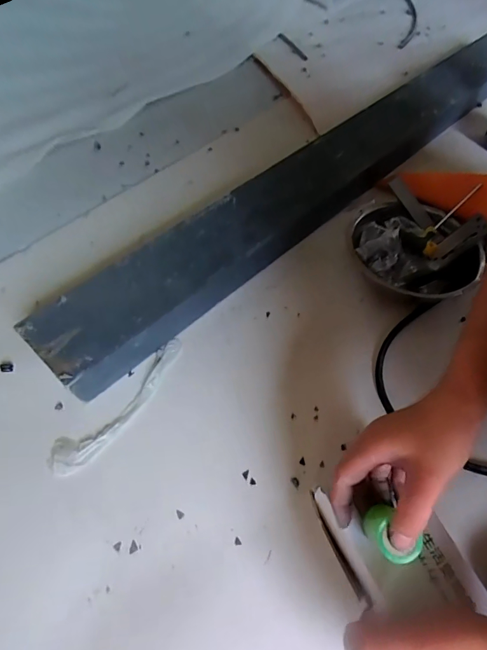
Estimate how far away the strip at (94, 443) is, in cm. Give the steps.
Edges: (48, 464), (181, 349)
True span: about 19.7 cm
Span in pixels = sqrt((181 - 48)^2 + (464 - 349)^2) = 176 px
Focal length: about 410 px
Distance = focal length * true span / span in pixels = 410 * 19.7 / 176 = 45.9 cm
